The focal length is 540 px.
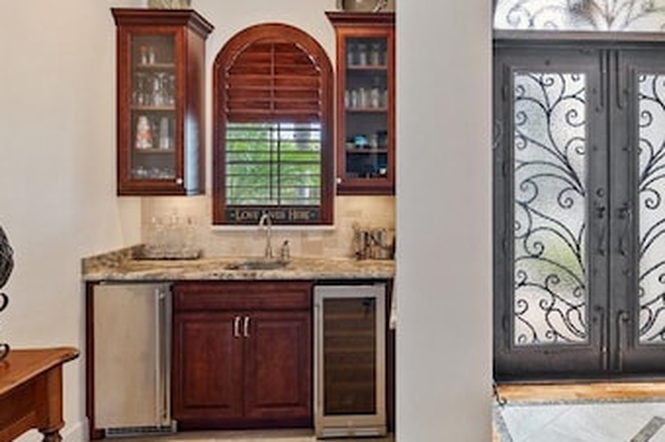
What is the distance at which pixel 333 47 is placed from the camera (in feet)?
12.2

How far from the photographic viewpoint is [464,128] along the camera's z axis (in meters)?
1.61

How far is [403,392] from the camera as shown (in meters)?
1.72

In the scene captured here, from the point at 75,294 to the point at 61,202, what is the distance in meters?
0.51

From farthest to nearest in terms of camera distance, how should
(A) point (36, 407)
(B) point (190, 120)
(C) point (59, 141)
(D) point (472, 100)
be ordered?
(B) point (190, 120) → (C) point (59, 141) → (A) point (36, 407) → (D) point (472, 100)

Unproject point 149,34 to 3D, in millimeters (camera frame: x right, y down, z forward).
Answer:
(-1113, -1194, 3615)

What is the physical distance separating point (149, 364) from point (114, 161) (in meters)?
1.27

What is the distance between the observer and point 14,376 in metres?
2.07

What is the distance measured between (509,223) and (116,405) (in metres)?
2.58

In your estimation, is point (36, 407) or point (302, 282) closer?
point (36, 407)

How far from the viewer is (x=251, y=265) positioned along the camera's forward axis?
374 centimetres

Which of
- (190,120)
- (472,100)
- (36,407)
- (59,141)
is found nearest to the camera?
(472,100)

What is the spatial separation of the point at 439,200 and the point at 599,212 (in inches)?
94.1

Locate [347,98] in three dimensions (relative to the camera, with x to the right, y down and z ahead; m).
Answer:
(0.12, -0.80, 3.51)

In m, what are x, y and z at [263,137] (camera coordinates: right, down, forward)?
(-0.44, -0.59, 3.86)

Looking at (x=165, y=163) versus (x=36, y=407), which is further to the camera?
(x=165, y=163)

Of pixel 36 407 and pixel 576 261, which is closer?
pixel 36 407

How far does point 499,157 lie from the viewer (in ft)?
11.6

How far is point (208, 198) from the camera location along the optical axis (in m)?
3.96

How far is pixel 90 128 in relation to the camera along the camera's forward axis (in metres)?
3.41

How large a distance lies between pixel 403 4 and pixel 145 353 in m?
2.52

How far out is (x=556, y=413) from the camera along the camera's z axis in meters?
3.14

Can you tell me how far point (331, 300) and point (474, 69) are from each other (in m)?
1.89
